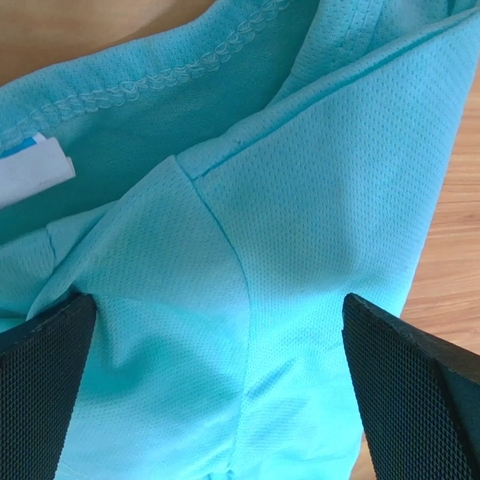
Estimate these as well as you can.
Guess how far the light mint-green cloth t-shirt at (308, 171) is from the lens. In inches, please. The camera is 4.9 inches from the light mint-green cloth t-shirt at (308, 171).
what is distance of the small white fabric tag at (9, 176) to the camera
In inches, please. Its depth is about 4.3 inches.
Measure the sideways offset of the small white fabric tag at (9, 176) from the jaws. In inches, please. Should be 2.1 inches to the left.
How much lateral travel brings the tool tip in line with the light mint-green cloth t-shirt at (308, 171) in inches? Something like 1.0 inches to the right.
